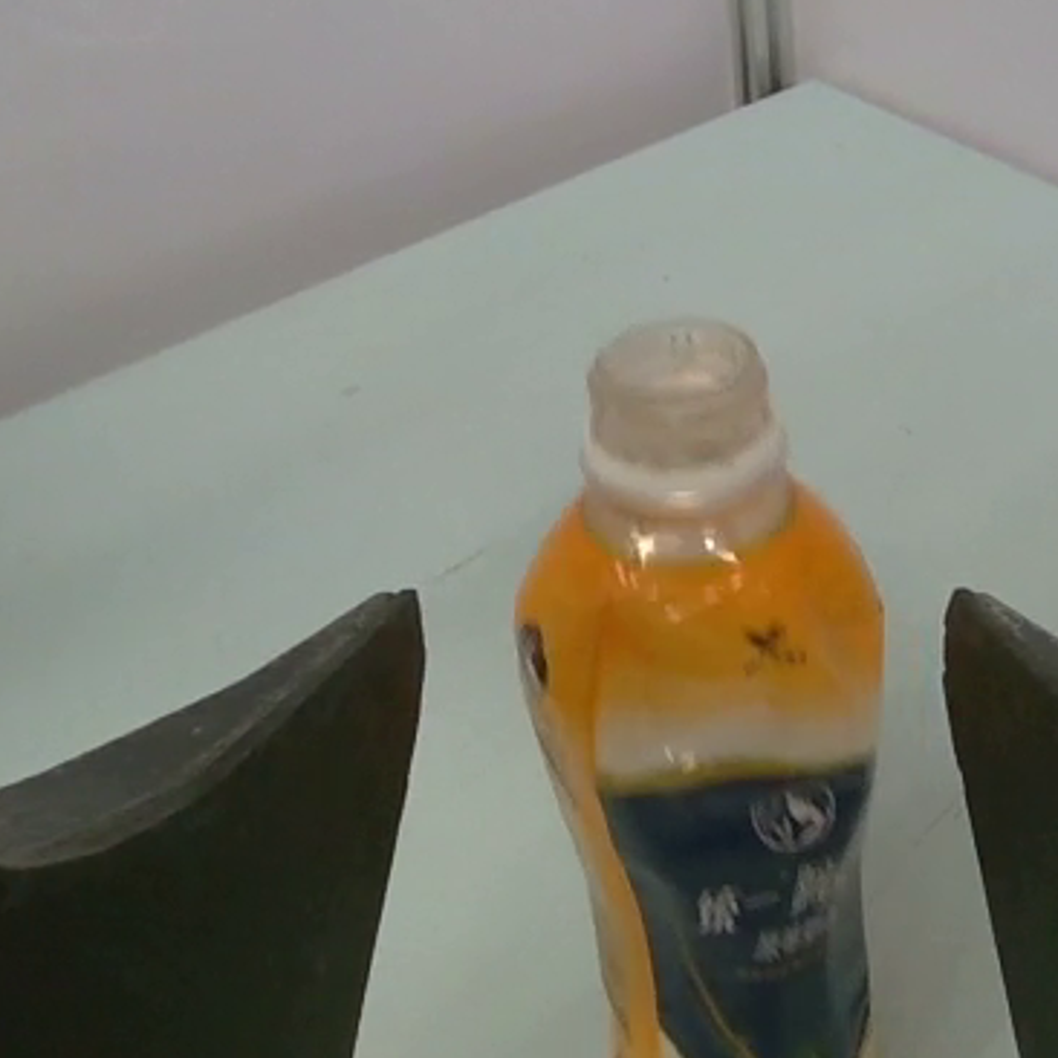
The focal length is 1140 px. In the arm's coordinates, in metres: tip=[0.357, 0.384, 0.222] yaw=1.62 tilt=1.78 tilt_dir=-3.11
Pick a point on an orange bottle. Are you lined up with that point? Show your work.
Orange bottle: at (698, 614)
Spot straight below the gripper: (728, 942)
Error right in the picture ≈ 0.000 m
Error up in the picture ≈ 0.022 m
Picture right, in the arm's axes = (cos(yaw), sin(yaw)) = (cos(1.62), sin(1.62)) = (-0.049, 0.999)
Picture up, in the arm's axes = (-sin(yaw), cos(yaw)) = (-0.999, -0.049)
Move = error right × picture right + error up × picture up = 0.000 × (-0.049, 0.999) + 0.022 × (-0.999, -0.049) = (-0.022, -0.001) m
Target = tip + move = (0.357, 0.384) + (-0.022, -0.001) = (0.335, 0.383) m
Distance to move = √((-0.022)² + (-0.001)²) = 0.022 m
Lined up (within 0.02 m)? 0.022 ≥ 0.02, so no
